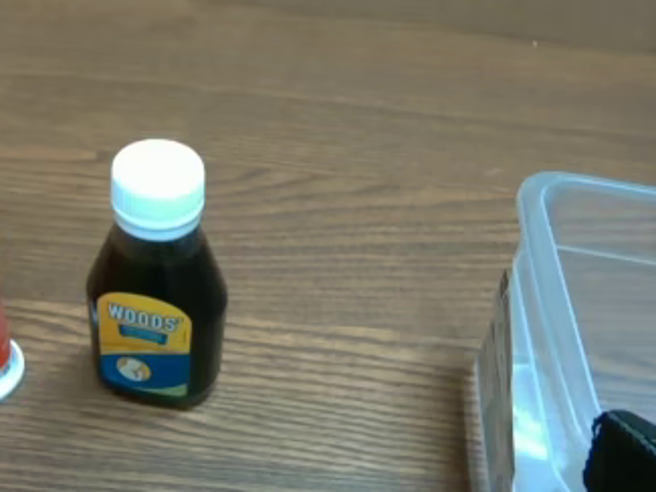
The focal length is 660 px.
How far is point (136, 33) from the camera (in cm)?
52.1
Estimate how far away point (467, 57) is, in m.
0.557
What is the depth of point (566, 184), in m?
0.241
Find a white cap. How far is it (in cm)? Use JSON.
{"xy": [156, 162], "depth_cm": 20.8}
